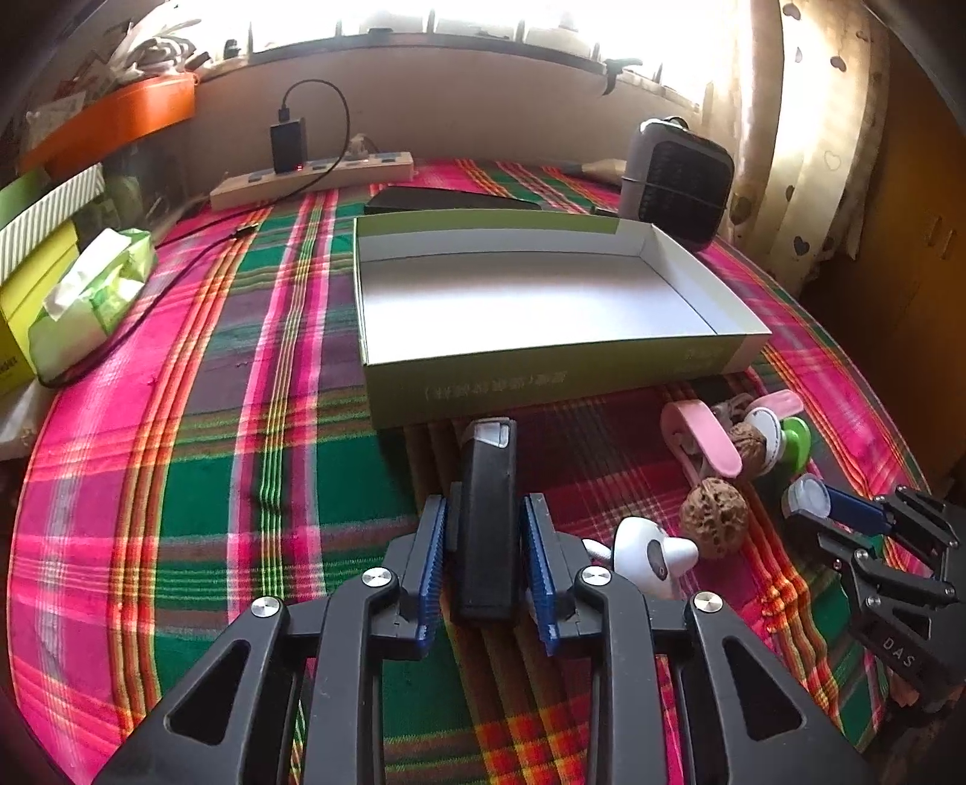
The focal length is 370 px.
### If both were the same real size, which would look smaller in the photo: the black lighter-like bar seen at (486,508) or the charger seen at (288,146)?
the charger

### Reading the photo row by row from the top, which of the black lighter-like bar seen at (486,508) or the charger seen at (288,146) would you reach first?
the charger

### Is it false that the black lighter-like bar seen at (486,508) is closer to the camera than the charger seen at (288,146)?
no

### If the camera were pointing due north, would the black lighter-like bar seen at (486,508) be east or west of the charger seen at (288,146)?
east

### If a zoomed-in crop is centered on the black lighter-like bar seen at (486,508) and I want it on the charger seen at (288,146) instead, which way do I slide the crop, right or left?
left

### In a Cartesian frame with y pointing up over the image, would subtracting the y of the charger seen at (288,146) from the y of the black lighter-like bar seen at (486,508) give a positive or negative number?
negative

